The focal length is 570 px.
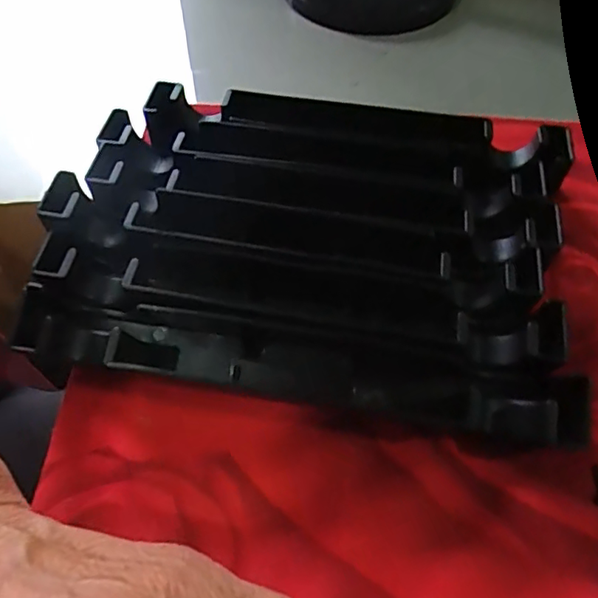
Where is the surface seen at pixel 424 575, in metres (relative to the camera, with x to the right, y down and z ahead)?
(0.041, 0.090, 0.186)

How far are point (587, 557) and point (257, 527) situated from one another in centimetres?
11.0

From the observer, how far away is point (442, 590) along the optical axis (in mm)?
184

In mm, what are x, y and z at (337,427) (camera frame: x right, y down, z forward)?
(14, 48, 213)

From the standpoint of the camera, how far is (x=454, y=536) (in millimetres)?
194

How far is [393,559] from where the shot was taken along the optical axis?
188 millimetres

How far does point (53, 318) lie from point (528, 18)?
1.771 meters

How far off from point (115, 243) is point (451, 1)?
66.72 inches

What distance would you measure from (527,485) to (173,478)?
126 millimetres

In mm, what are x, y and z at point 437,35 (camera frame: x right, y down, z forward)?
(380, -724, 1575)

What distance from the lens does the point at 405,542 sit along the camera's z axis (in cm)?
19.1

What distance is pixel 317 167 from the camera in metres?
0.254

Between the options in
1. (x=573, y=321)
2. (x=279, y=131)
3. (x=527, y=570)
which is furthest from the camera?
(x=279, y=131)

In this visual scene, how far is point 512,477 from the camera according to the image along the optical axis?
0.206 m

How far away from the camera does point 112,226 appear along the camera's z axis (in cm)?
23.7

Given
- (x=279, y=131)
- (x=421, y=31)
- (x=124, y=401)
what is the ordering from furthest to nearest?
1. (x=421, y=31)
2. (x=279, y=131)
3. (x=124, y=401)

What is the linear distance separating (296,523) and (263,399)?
0.155ft

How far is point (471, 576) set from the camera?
0.612 ft

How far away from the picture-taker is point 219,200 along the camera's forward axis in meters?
0.234

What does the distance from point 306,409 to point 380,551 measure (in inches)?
2.18

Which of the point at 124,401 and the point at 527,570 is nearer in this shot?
the point at 527,570

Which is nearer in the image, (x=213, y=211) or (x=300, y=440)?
(x=300, y=440)
